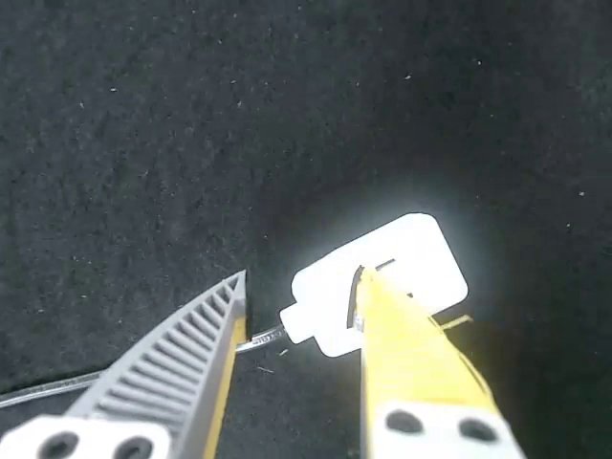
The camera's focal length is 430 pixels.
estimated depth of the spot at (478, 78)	6.1 in
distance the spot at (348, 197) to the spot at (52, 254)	4.2 in
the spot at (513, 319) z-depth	6.1 in
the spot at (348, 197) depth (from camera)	6.1 in
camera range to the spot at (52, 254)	6.1 in
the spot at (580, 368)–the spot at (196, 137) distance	6.3 in
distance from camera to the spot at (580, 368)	6.1 in
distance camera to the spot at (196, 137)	6.1 in
